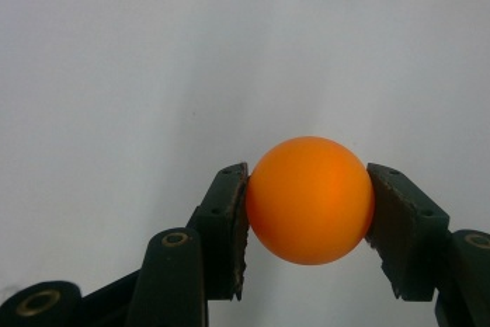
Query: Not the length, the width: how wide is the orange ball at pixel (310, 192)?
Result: 0.034 meters
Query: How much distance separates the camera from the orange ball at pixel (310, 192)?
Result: 0.075 meters
